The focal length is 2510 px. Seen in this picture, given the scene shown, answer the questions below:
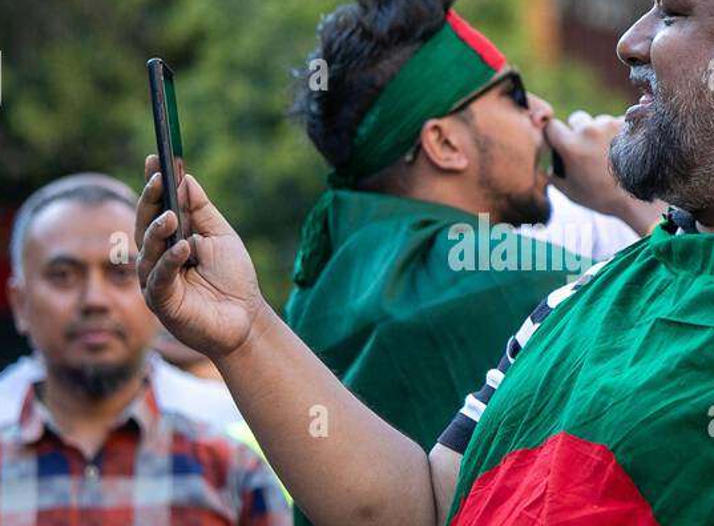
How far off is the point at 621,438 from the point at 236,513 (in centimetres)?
252

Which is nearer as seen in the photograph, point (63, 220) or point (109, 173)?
point (63, 220)

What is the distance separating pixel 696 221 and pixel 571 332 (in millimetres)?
239

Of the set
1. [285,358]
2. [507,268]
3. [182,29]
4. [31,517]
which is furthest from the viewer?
[182,29]

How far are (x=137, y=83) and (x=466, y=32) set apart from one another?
918 cm

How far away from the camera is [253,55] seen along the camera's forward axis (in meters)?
12.2

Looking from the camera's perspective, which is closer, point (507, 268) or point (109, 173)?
point (507, 268)

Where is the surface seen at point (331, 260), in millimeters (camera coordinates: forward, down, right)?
(4129, -4, -41)

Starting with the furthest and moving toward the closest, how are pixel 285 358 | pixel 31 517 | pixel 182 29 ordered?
pixel 182 29, pixel 31 517, pixel 285 358

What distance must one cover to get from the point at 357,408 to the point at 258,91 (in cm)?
880

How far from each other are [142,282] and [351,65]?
1195mm

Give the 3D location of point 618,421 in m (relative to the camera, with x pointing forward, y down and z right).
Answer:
(2.98, 0.19, 0.31)

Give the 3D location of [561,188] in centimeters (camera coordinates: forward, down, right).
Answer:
(465, -14, 38)

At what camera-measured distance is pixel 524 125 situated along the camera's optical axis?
14.2 feet

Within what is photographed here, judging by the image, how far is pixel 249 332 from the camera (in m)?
3.19

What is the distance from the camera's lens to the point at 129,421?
5499mm

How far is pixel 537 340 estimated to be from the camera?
128 inches

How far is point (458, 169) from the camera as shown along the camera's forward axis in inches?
168

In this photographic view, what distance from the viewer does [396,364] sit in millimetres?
3930

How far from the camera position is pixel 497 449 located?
124 inches

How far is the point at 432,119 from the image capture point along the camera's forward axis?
4240mm

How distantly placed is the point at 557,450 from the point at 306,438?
1.24 ft
